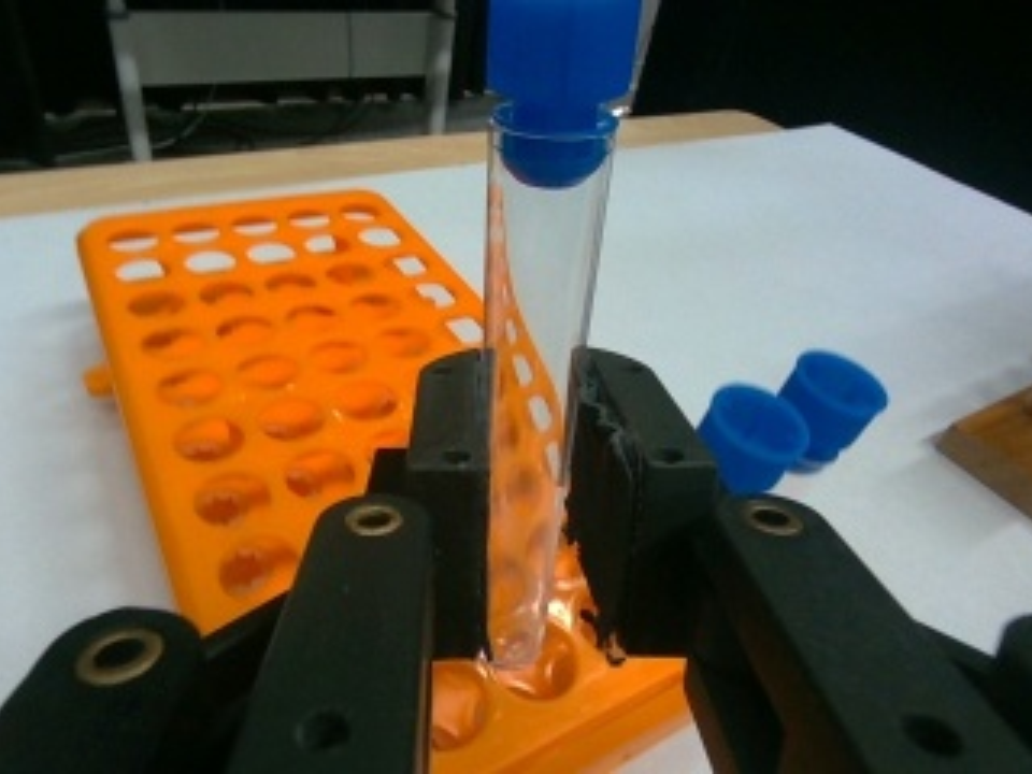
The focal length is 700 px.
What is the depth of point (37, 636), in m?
0.19
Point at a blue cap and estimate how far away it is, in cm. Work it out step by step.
Position in the image: (753, 427)
Endpoints: (714, 403), (783, 472)
Span in pixels = √((783 - 714)² + (472 - 403)²) = 98 px
Real span ≈ 1.5 cm
Distance from the camera = focal length × real span / span in pixels = 700 × 1.5 / 98 = 10.7 cm
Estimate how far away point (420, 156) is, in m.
0.52
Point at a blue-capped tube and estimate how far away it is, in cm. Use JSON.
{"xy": [562, 40], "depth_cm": 5.7}
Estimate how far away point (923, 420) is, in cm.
31.6
